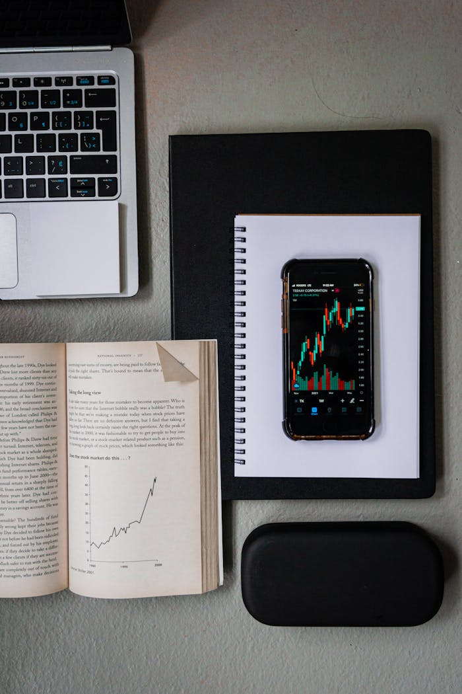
Query: Before I go further, how long is the black eyeglass case, in m? Roughly is fine.
Result: about 0.16 meters
Query: What width must the gripper clear to close on the black eyeglass case, in m? Roughly is fine.
Result: about 0.08 meters
Query: Is the breadth of the white notebook page near (388, 344) smaller than 0.3 meters? Write 1 for yes and 0 for no.
Result: 1
Query: Between the smartphone and the white notebook page near (388, 344), which object is physically bigger?
Result: the white notebook page
Query: Let me know the length of the book page near (134, 468). [m] Roughly is fine.
Result: about 0.20 meters
Query: From this photo, how wide is the book page near (134, 468), in m? Roughly is fine.
Result: about 0.10 meters
Query: Give your best guess for how wide the black notebook near (294, 192) is. [m] Roughly is fine.
Result: about 0.21 meters
Query: How wide must the gripper open to fit around the smartphone, in m? Roughly is fine.
Result: about 0.07 meters
